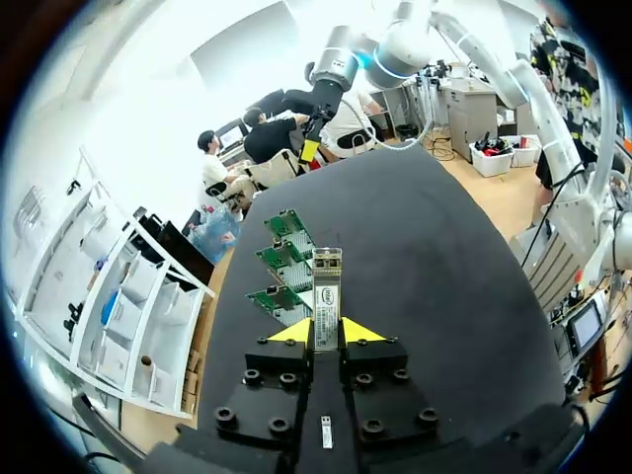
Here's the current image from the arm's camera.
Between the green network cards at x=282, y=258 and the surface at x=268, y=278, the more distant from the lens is the surface at x=268, y=278.
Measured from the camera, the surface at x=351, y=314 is 342 millimeters away.
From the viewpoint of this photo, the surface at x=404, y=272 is 356 millimeters away.
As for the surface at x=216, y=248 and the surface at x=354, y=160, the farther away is the surface at x=216, y=248.
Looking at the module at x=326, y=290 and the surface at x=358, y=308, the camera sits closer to the module at x=326, y=290.
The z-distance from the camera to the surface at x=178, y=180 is 2113 millimeters.
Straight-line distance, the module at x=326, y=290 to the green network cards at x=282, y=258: 205 millimeters.
